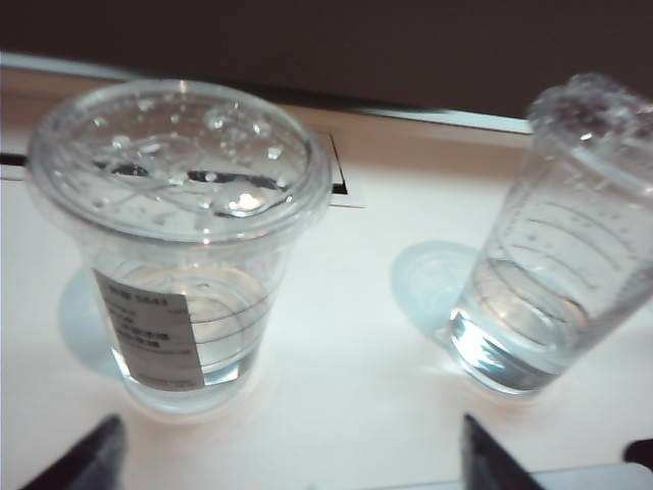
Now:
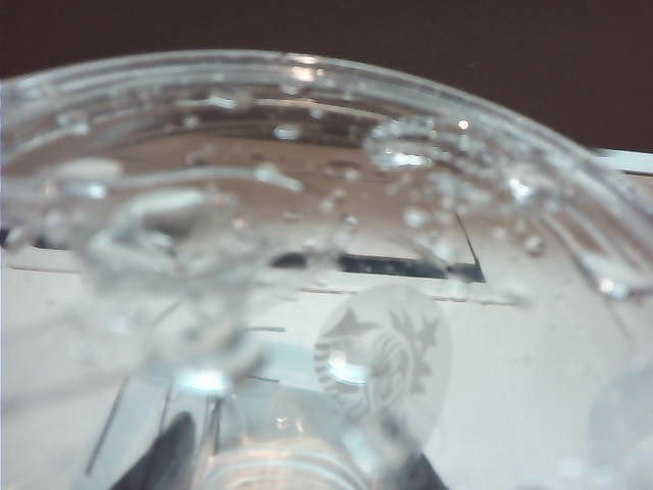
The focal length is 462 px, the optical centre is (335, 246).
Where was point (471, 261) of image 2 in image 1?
[341, 182]
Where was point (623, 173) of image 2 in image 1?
[456, 124]
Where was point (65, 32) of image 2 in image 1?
out of view
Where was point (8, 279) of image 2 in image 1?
[21, 187]
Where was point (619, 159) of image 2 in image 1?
[452, 116]
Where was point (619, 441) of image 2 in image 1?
[406, 273]
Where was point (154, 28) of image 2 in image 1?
out of view
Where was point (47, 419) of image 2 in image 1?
[76, 263]
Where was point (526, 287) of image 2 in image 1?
[374, 198]
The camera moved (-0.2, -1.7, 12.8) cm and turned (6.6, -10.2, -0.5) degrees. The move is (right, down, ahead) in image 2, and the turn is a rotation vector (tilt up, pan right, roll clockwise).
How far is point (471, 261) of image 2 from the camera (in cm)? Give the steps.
Same point in image 1: (341, 182)
Lens distortion: small
Corrected for the turn = (341, 182) rotated by (-6.6, 10.2, 0.5) degrees = (424, 235)
Parallax in x = 424 - 471 = -47 px
Pixels from centre = 424 - 335 = 89 px
Depth = (focal length * move right - pixels from centre * move ahead) / parallax = (462 * (-0.2) - 89 * 12.8) / (-47) = (-92.4 - 1139.2) / (-47) = -1231.6 / (-47) = 26.2 cm
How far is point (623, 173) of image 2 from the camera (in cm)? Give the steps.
Same point in image 1: (456, 124)
Lens distortion: small
Corrected for the turn = (456, 124) rotated by (-6.6, 10.2, 0.5) degrees = (546, 175)
Parallax in x = 546 - 623 = -77 px
Pixels from centre = 546 - 335 = 211 px
Depth = (focal length * move right - pixels from centre * move ahead) / parallax = (462 * (-0.2) - 211 * 12.8) / (-77) = (-92.4 - 2700.8) / (-77) = -2793.2 / (-77) = 36.3 cm
